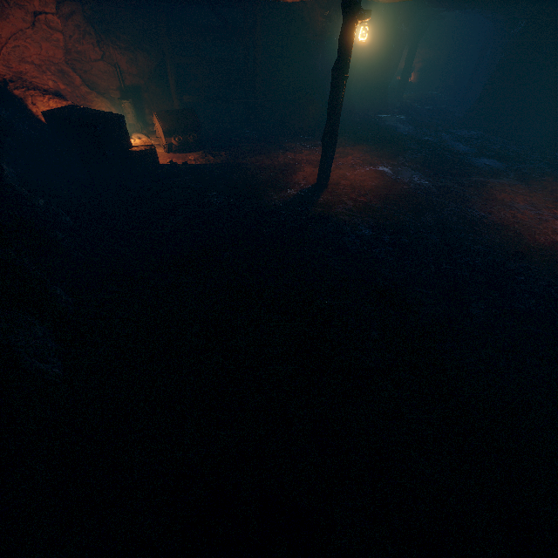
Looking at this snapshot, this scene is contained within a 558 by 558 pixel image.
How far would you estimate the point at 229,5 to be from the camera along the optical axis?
1005cm

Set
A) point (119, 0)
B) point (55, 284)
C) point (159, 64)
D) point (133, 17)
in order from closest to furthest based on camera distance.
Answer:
point (55, 284), point (119, 0), point (133, 17), point (159, 64)

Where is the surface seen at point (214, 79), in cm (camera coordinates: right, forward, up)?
(-269, 1173, 837)

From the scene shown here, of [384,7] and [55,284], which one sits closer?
[55,284]

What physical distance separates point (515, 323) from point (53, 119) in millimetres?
12401

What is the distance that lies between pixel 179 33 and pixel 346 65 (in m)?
7.69

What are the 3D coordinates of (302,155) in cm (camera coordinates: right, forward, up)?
(90, 1091, 482)

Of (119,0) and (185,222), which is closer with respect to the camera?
(185,222)

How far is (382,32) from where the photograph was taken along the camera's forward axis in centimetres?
1398

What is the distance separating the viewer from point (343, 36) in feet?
21.8

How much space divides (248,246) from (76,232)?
423 centimetres

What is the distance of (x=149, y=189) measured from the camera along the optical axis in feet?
27.1

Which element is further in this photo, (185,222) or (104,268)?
(185,222)

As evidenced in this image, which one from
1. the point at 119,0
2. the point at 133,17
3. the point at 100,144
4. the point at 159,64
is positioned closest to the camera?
the point at 100,144

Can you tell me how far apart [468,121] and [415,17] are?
649cm

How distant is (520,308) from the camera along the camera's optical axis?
5668mm

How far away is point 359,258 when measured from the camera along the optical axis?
6.55 m

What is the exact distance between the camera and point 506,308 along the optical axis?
18.5 ft

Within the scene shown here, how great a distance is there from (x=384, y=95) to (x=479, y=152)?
682cm

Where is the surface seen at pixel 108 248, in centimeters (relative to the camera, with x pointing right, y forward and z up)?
(-394, 646, 70)

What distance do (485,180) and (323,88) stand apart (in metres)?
8.55

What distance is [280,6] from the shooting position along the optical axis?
11.0 metres

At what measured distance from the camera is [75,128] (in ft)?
25.5
